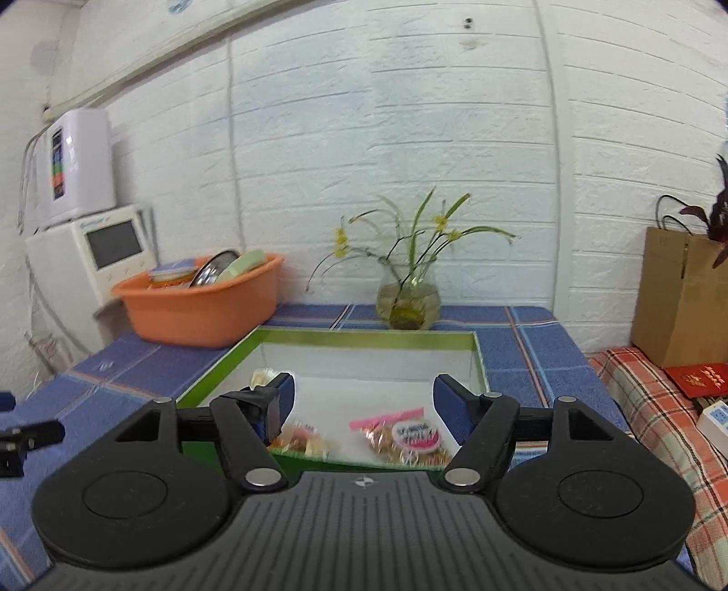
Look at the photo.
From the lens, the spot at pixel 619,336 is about five hundred ninety-seven millimetres away.
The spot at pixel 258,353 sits four hundred thirty-two millimetres from the camera.
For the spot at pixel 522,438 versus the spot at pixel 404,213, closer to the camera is the spot at pixel 522,438.
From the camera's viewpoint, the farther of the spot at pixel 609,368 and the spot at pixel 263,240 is the spot at pixel 263,240.
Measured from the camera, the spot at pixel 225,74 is six hundred five millimetres away.
